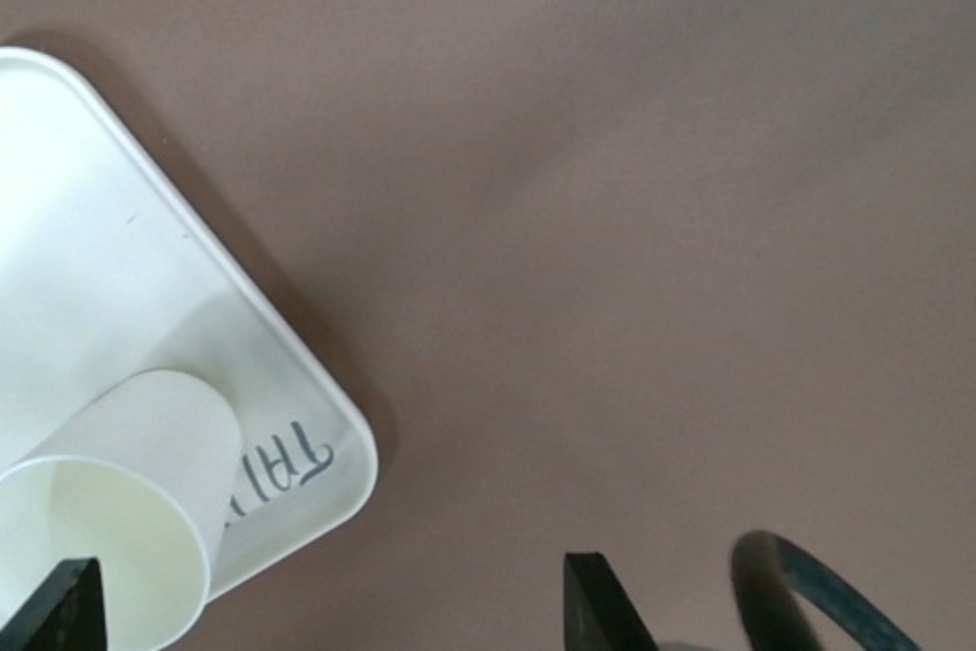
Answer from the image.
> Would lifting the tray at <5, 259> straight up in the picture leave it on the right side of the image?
No.
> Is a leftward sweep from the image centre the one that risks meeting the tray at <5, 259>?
Yes.
